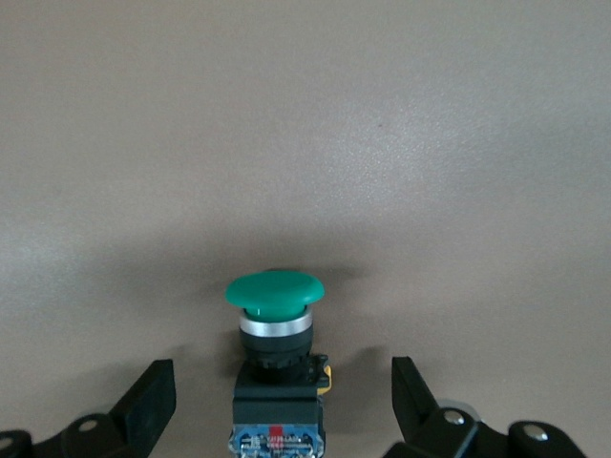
Taking depth into account, what's the distance between the button @ (x=274, y=329) and the surface at (x=217, y=229)?

5.1 cm

How far off is the button @ (x=274, y=329) from whoever took this picture?

13.6 cm

Give the depth of the surface at (x=217, y=229) relative to the camera.

16.0 cm

Camera-to-surface at (x=271, y=380) range?

13.9 cm

How far does the camera sit from the surface at (x=419, y=96)?

15.5 cm

Along the viewing direction, how far away is the surface at (x=595, y=80)?

15.3 cm

Camera distance of the surface at (x=498, y=407)?

16.3 cm

Checking: how far is the surface at (x=530, y=174) from my camera right now?

15.6 cm

